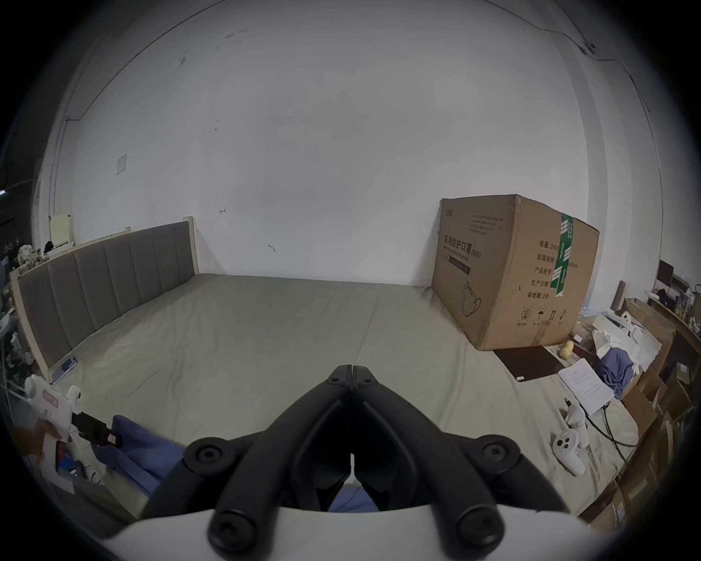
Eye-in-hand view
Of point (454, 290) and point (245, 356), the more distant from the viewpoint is point (454, 290).
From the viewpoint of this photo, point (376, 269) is 114.5 cm away.
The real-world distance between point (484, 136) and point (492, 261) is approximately 88.0 cm.
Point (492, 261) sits 54.7 cm from the camera.
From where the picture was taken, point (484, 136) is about 83.5 cm away.
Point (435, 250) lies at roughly 108.9 cm from the camera.
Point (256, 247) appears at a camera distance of 112.8 cm.
